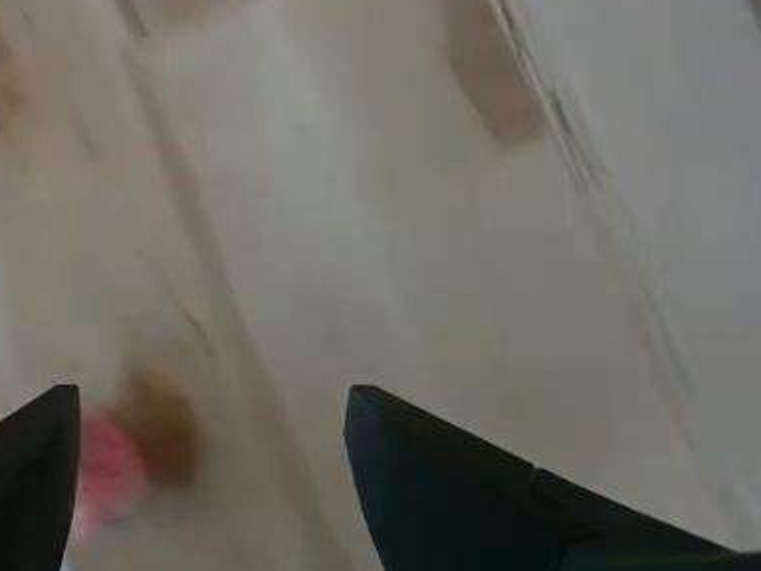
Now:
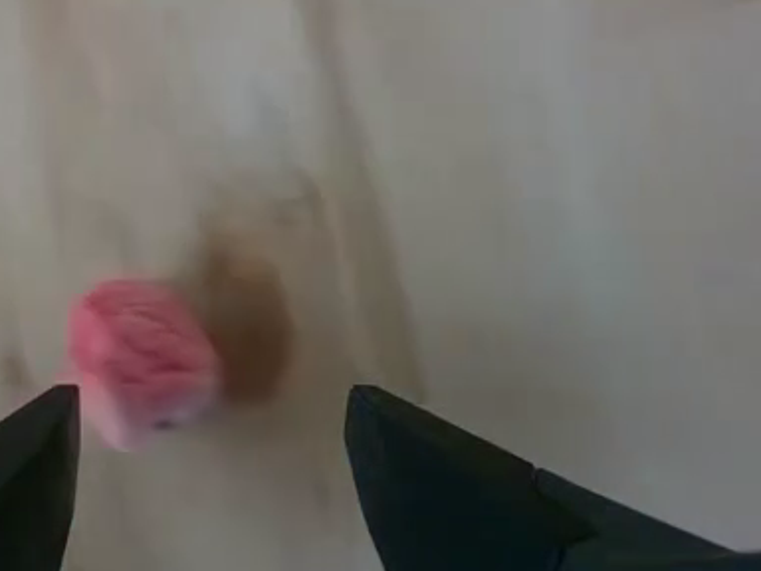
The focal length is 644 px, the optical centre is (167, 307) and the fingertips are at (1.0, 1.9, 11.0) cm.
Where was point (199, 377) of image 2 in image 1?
[135, 480]
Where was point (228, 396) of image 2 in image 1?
[159, 490]
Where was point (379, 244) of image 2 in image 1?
[252, 362]
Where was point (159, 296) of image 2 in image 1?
[101, 420]
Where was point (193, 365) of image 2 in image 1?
[130, 472]
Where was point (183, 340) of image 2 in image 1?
[121, 453]
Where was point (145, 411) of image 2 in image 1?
[98, 512]
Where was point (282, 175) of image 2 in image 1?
[176, 319]
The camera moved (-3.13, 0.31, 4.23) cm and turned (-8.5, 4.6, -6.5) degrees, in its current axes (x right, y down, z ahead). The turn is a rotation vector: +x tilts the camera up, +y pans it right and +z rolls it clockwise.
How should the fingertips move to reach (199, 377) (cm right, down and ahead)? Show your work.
Match in image 1: (135, 480)
Lens distortion: small
With the camera's turn undone = (135, 480) rotated by (8.5, -4.6, 6.5) degrees = (71, 374)
Shift in x = 71 - 199 = -128 px
Pixels from centre = 71 - 167 = -96 px
Depth = (focal length * move right - pixels from centre * move ahead) / shift = (644 * (-3.13) - (-96) * 4.23) / (-128) = (-2015.72 - (-406.08)) / (-128) = -1609.64 / (-128) = 12.6 cm
Right of the camera = (x - centre x) * depth / focal length = (199 - 167) * 12.6 / 644 = 0.6 cm
Down from the camera = (y - centre y) * depth / focal length = (377 - 307) * 12.6 / 644 = 1.4 cm
Offset = (right, down, depth) - fingertips = (0.6, 1.4, 12.6) - (1.0, 1.9, 11.0) = (-0.4, -0.5, 1.6) cm
Between the fingers? no
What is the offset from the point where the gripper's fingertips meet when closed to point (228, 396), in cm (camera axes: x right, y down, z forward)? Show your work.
Match in image 1: (159, 490)
Lens distortion: small
With the camera's turn undone = (159, 490) rotated by (8.5, -4.6, 6.5) degrees = (93, 386)
Shift in x = 93 - 228 = -135 px
Pixels from centre = 93 - 167 = -74 px
Depth = (focal length * move right - pixels from centre * move ahead) / shift = (644 * (-3.13) - (-74) * 4.23) / (-135) = (-2015.72 - (-313.02)) / (-135) = -1702.7 / (-135) = 12.6 cm
Right of the camera = (x - centre x) * depth / focal length = (228 - 167) * 12.6 / 644 = 1.2 cm
Down from the camera = (y - centre y) * depth / focal length = (396 - 307) * 12.6 / 644 = 1.7 cm
Offset = (right, down, depth) - fingertips = (1.2, 1.7, 12.6) - (1.0, 1.9, 11.0) = (0.2, -0.2, 1.6) cm
Between the fingers? no
